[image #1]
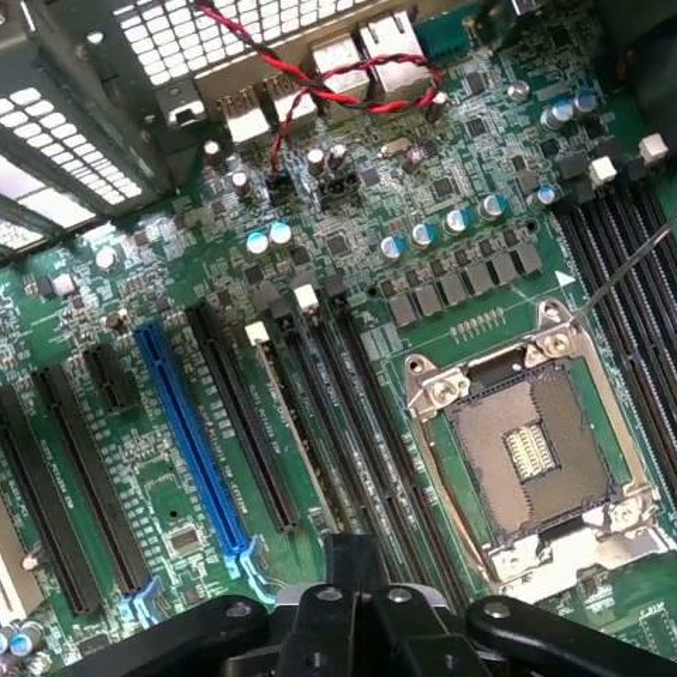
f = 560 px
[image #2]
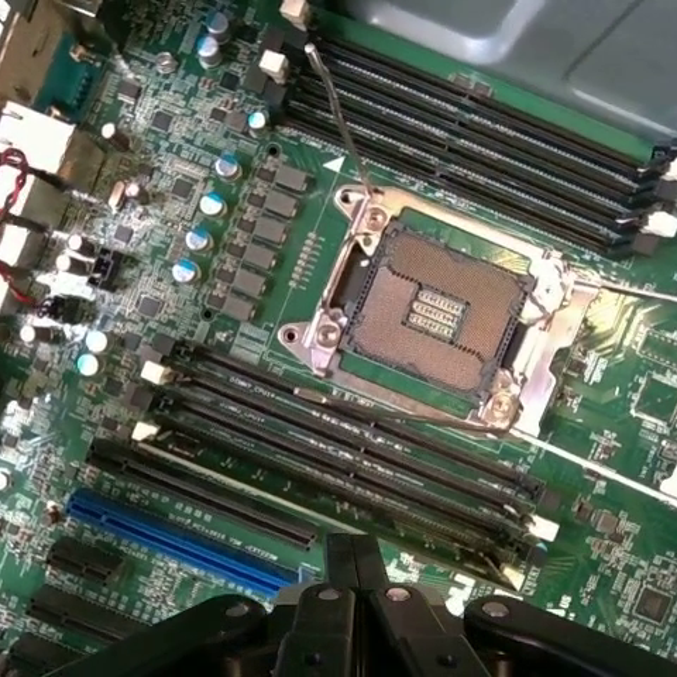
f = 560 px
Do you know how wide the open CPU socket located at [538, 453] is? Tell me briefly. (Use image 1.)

Looks like 7.8 centimeters.

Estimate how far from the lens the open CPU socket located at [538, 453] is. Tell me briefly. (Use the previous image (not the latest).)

The open CPU socket located at [538, 453] sits about 21.3 centimeters away.

